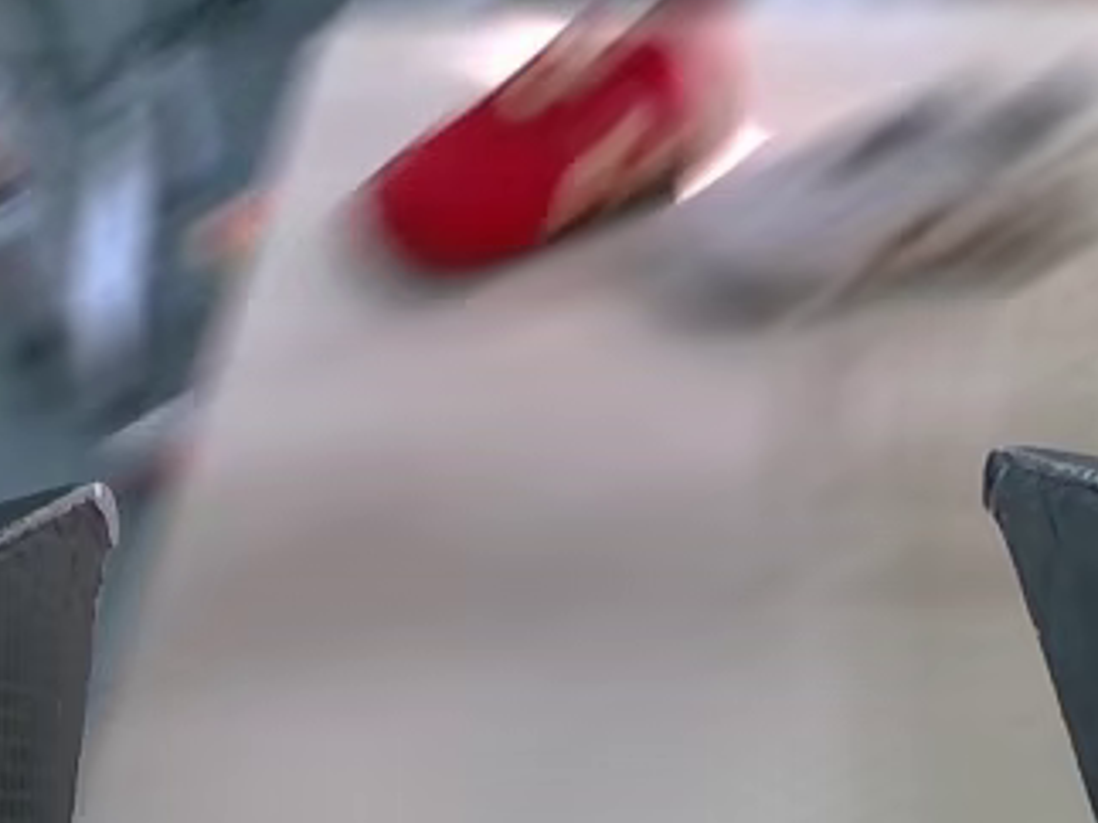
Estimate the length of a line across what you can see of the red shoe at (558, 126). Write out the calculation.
Real span ~ 6.4 cm
Edges: (518, 73), (621, 209)
Span in the image = sqrt((621 - 518)**2 + (209 - 73)**2) = 171 px
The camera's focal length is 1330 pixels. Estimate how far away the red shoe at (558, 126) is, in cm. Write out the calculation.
Depth = focal length * real span / span in the image = 1330 * 6.4 / 171 = 49.8 cm
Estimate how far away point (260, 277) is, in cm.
50.4
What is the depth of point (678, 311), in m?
0.459
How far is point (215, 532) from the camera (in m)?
0.408
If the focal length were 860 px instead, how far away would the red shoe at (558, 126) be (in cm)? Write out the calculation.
Depth = focal length * real span / span in the image = 860 * 6.4 / 171 = 32.2 cm
